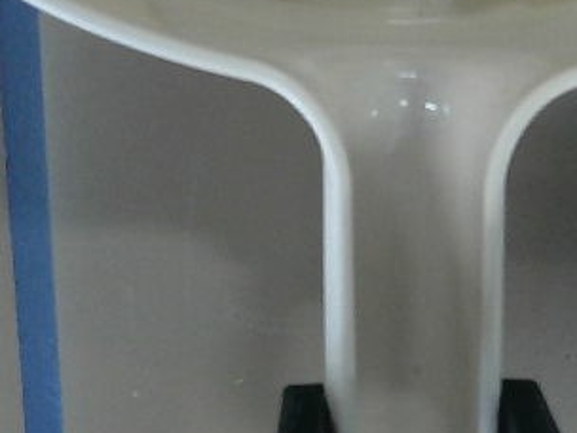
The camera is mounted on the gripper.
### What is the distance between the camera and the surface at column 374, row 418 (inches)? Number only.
6.4

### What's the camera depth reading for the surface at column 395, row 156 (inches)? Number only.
6.3

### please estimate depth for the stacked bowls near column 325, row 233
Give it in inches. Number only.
not found

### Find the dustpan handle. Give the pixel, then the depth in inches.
column 412, row 329, 6.3 inches

